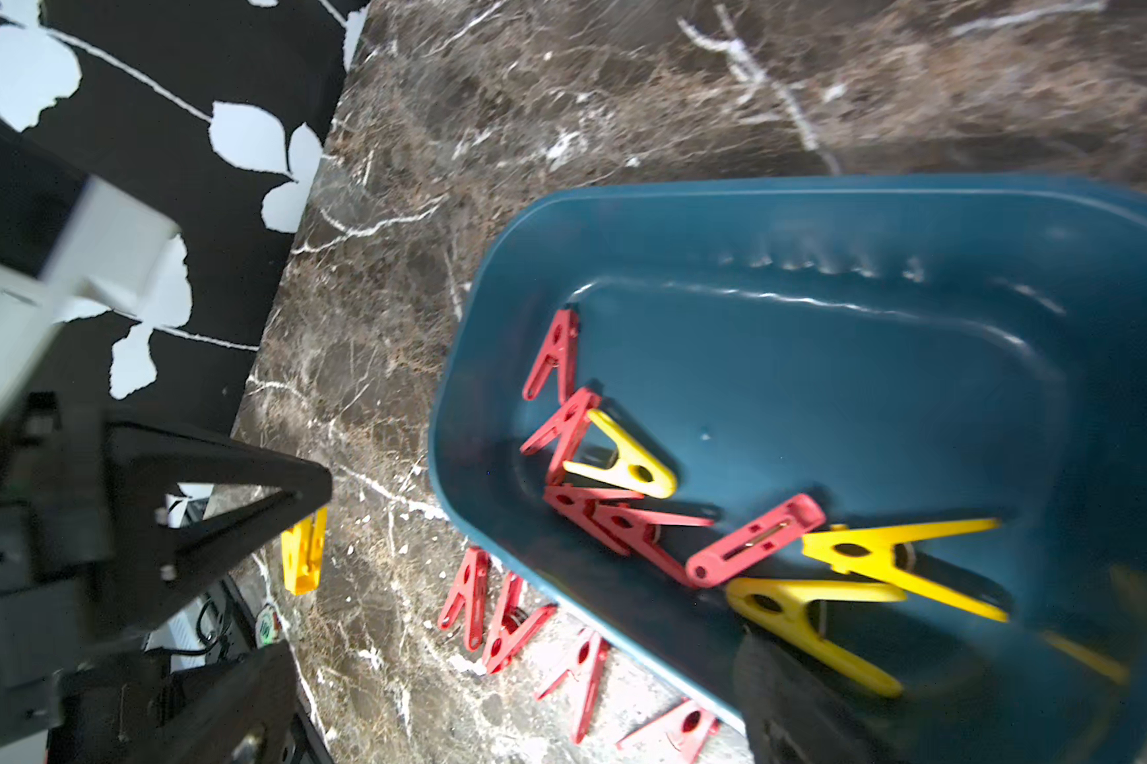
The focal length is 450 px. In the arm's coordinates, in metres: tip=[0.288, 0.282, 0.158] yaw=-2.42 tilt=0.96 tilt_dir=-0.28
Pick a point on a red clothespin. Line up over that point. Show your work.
Red clothespin: pixel (726, 559)
Spot straight below the gripper: (684, 610)
Gap right in the picture: about 0.017 m
Gap up in the picture: about 0.020 m
Picture right, in the arm's axes = (cos(yaw), sin(yaw)) = (cos(-2.42), sin(-2.42)) = (-0.751, -0.661)
Picture up, in the arm's axes = (-sin(yaw), cos(yaw)) = (0.661, -0.751)
Move = gap right * picture right + gap up * picture up = 0.017 * (-0.751, -0.661) + 0.020 * (0.661, -0.751) = (0.000, -0.026) m
Target = tip + move = (0.288, 0.282) + (0.000, -0.026) = (0.288, 0.256) m
Length of the move = sqrt(0.000^2 + (-0.026)^2) = 0.026 m
Lined up before the move (within 0.02 m)? 0.026 >= 0.02, so no
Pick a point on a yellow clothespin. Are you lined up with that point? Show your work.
Yellow clothespin: pixel (854, 551)
Spot straight below the gripper: (684, 610)
Gap right in the picture: about 0.060 m
Gap up in the picture: about 0.022 m
Picture right, in the arm's axes = (cos(yaw), sin(yaw)) = (cos(-2.42), sin(-2.42)) = (-0.751, -0.661)
Picture up, in the arm's axes = (-sin(yaw), cos(yaw)) = (0.661, -0.751)
Move = gap right * picture right + gap up * picture up = 0.060 * (-0.751, -0.661) + 0.022 * (0.661, -0.751) = (-0.031, -0.056) m
Target = tip + move = (0.288, 0.282) + (-0.031, -0.056) = (0.257, 0.226) m
Length of the move = sqrt((-0.031)^2 + (-0.056)^2) = 0.064 m
Lined up (within 0.02 m)? 0.064 >= 0.02, so no
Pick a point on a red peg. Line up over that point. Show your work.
Red peg: pixel (563, 331)
Spot straight below the gripper: (684, 610)
Gap right in the picture: about -0.058 m
Gap up in the picture: about 0.137 m
Picture right, in the arm's axes = (cos(yaw), sin(yaw)) = (cos(-2.42), sin(-2.42)) = (-0.751, -0.661)
Picture up, in the arm's axes = (-sin(yaw), cos(yaw)) = (0.661, -0.751)
Move = gap right * picture right + gap up * picture up = -0.058 * (-0.751, -0.661) + 0.137 * (0.661, -0.751) = (0.134, -0.065) m
Target = tip + move = (0.288, 0.282) + (0.134, -0.065) = (0.422, 0.217) m
Length of the move = sqrt(0.134^2 + (-0.065)^2) = 0.149 m
Lined up before the move (within 0.02 m)? 0.149 >= 0.02, so no
